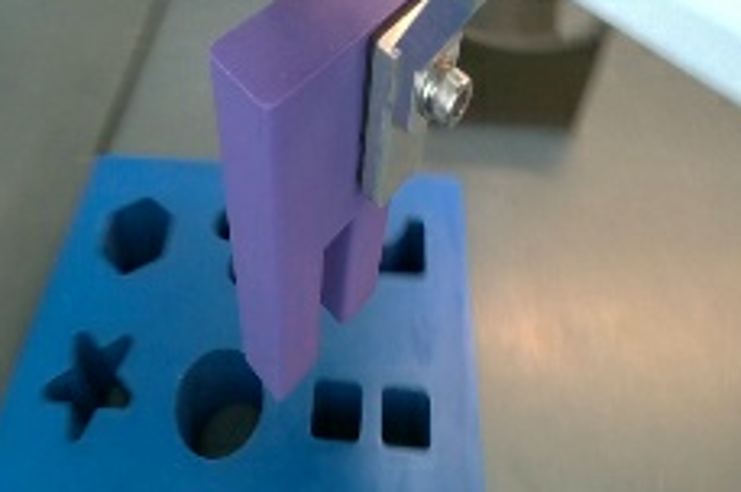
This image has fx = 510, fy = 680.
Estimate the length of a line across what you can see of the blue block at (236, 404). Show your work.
Real size ≈ 22.9 cm
Edge pixels: (4, 404), (477, 404)
Size in pixels = 477 - 4 = 473 px
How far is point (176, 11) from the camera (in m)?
0.49
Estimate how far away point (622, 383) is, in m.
0.29
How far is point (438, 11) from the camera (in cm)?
11.7
